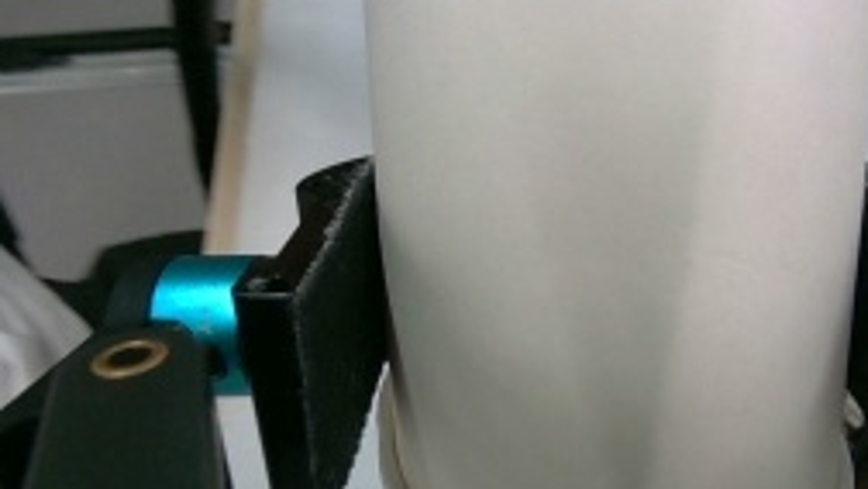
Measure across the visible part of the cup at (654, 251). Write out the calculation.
Real size ≈ 5.6 cm
Edges: (384, 251), (855, 251)
Apparent size = 855 - 384 = 471 px
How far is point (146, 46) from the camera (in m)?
1.236
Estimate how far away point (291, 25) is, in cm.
34.6
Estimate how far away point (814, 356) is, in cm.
8.8
